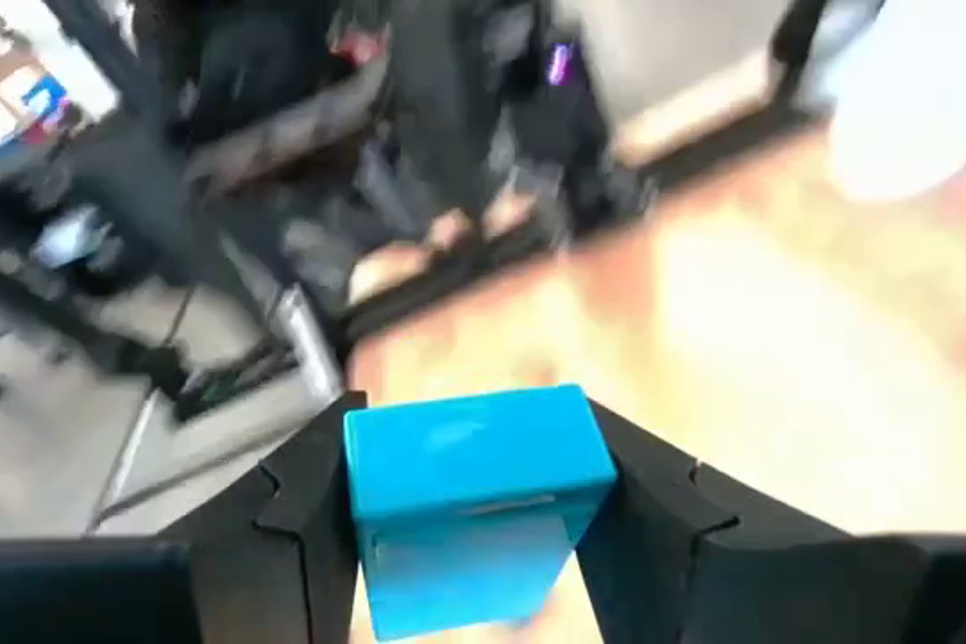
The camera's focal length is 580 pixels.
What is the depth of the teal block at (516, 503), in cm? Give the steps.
Real size ≈ 3.4 cm
Opposite edges: (356, 528), (609, 490)
Size in pixels = √((609 - 356)² + (528 - 490)²) = 256 px
Distance from the camera = focal length · real size / size in pixels = 580 · 3.4 / 256 = 7.7 cm
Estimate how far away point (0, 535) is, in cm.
260.9
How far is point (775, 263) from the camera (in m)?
0.524
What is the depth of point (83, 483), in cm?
259.0
